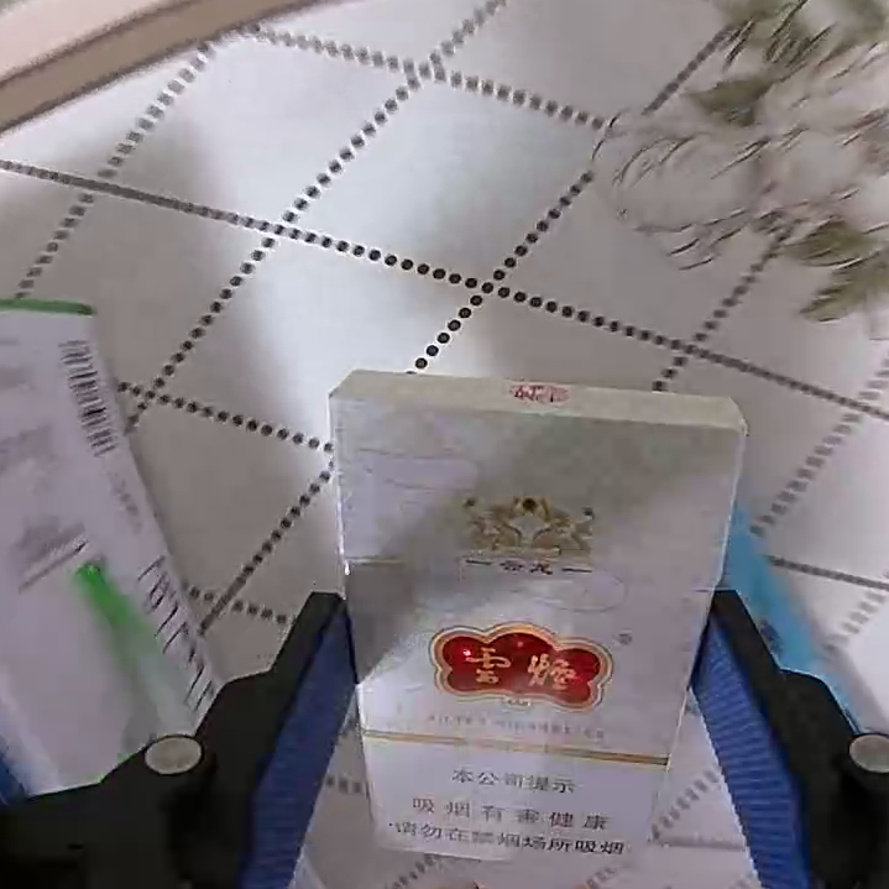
What would you say the width of the box seen at [529, 539] is?
53mm
What's the range from the camera to the box seen at [529, 539]?
103mm
